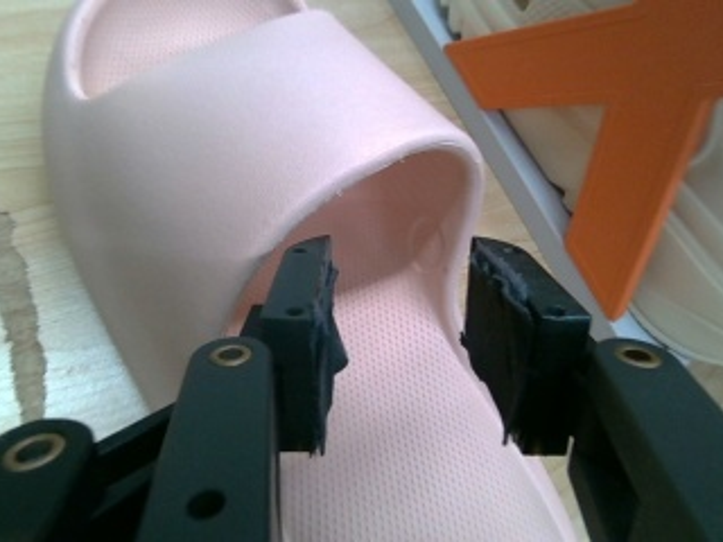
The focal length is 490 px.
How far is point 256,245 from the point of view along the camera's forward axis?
9.1 centimetres

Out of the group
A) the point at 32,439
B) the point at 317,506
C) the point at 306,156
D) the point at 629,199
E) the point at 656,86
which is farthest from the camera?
the point at 629,199

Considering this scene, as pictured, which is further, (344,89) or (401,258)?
(401,258)

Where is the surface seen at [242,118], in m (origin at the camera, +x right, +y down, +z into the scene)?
(-0.029, -0.037, 0.117)

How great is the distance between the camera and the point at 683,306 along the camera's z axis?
0.19 m

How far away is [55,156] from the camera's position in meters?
0.14

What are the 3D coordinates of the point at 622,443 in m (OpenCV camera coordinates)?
(0.033, 0.022, 0.062)

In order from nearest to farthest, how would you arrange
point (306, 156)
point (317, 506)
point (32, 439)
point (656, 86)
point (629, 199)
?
1. point (32, 439)
2. point (306, 156)
3. point (317, 506)
4. point (656, 86)
5. point (629, 199)

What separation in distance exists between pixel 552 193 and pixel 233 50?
15.7 centimetres

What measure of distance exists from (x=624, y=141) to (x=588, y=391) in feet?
0.43

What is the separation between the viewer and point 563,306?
80mm

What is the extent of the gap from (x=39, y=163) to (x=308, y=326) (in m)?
0.14

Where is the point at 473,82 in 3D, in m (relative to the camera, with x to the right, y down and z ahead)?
(0.050, -0.085, 0.221)

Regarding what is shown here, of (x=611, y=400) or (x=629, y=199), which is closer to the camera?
(x=611, y=400)

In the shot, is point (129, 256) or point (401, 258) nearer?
point (129, 256)

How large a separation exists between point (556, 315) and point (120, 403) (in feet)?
0.40

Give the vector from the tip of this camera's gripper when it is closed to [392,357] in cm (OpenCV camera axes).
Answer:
(0.2, 2.7, 5.4)

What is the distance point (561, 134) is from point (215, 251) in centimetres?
16.7

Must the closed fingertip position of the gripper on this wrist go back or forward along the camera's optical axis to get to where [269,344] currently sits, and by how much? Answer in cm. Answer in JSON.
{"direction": "back", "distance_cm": 3.5}

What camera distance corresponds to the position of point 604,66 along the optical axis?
0.557 feet

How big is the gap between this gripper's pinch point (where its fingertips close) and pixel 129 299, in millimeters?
62

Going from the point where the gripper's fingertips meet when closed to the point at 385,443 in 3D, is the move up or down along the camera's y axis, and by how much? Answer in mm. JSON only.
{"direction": "down", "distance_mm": 52}

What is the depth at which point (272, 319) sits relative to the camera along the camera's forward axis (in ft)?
0.25

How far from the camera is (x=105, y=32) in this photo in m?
0.15

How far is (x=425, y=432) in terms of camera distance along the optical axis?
0.16 metres

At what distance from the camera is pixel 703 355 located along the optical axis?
7.82 inches

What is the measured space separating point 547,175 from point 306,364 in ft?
0.59
